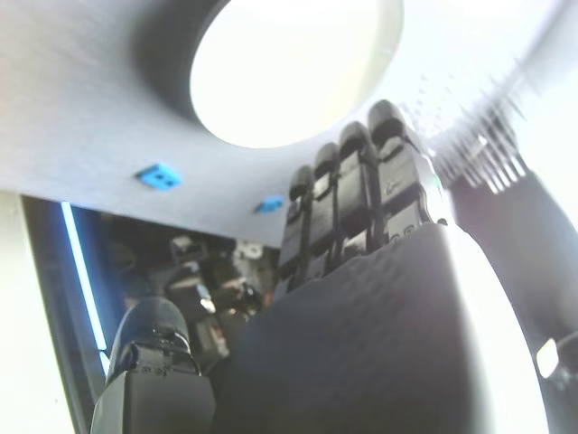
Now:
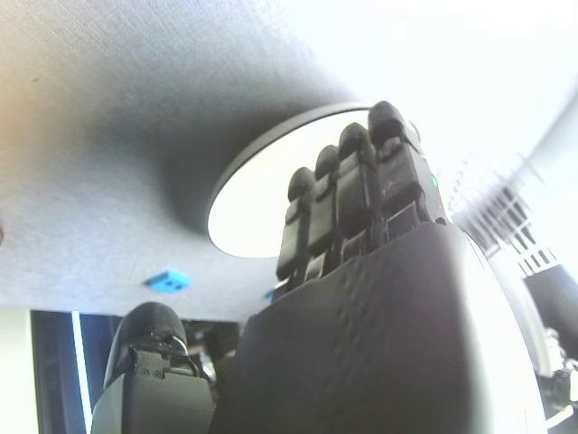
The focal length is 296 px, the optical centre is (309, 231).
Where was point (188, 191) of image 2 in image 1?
[170, 58]
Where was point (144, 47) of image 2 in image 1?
out of view
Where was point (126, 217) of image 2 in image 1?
[110, 86]
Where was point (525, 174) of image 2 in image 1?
[519, 83]
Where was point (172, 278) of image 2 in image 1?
[163, 172]
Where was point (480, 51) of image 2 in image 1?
out of view
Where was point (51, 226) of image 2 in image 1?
[35, 89]
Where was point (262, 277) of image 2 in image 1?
[252, 184]
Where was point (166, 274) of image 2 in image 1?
[156, 167]
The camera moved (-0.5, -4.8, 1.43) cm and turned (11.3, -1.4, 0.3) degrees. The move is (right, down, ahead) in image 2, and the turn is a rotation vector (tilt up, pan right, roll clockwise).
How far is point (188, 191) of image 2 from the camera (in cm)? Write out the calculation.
In image 1: (170, 58)
Lens distortion: small
Without the rotation = (170, 58) rotated by (-11.3, 1.4, -0.3) degrees = (190, 131)
Shift in y = 131 − 191 = -60 px
Pixels from centre = 131 − 231 = -100 px
Depth = (focal length × move down − pixels from centre × move ahead) ÷ shift = (296 × (-4.8) − (-100) × 1.43) ÷ (-60) = (-1420.8 − (-143)) ÷ (-60) = -1277.8 ÷ (-60) = 21.3 cm
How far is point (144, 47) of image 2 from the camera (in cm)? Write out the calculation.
In image 1: out of view, so can't triangulate
Estimated depth ≈ 12.2 cm
